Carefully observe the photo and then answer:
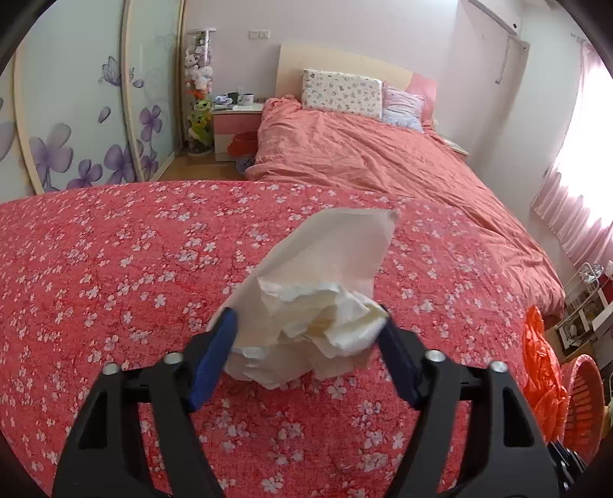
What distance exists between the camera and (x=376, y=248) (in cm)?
12.5

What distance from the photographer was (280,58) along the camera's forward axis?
144.4 cm

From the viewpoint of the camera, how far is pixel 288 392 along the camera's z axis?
0.118m

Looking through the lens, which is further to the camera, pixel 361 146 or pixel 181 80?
pixel 181 80

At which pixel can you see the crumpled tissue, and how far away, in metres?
[307,307], 0.096 metres

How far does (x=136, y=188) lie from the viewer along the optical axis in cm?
23.2

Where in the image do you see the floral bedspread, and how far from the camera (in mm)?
(115, 268), 152 mm

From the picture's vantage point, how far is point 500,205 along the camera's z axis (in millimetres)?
1048

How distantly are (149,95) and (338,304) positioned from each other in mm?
1864

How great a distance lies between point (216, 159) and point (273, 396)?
1.993 m

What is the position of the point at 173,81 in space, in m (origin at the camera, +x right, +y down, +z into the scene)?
(-1.111, -1.419, 1.379)

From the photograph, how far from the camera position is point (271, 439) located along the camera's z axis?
0.316 ft

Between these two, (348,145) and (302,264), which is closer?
(302,264)

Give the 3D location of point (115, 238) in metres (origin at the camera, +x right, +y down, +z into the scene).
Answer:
(-0.182, -0.011, 0.173)

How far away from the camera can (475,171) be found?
7.761 ft

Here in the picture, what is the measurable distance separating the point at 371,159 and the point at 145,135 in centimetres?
148.0

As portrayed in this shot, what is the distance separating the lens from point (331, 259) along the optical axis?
0.116 meters

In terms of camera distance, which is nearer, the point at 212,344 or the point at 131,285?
the point at 212,344

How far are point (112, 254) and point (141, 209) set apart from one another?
66 mm
